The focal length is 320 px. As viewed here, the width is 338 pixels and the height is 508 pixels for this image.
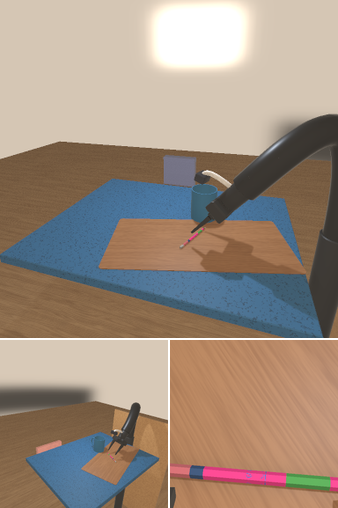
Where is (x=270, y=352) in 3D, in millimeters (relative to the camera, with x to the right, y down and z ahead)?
(10, -45, 195)

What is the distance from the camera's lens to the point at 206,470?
17.5 centimetres

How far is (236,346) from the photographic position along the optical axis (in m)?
0.197

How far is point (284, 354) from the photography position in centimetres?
19.4

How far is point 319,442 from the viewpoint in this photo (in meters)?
0.181

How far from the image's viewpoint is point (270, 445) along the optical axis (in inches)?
7.18

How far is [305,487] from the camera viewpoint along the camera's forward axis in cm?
17.1

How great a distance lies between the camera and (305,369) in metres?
0.191

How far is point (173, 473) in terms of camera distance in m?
0.176

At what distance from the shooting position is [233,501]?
17.7 centimetres
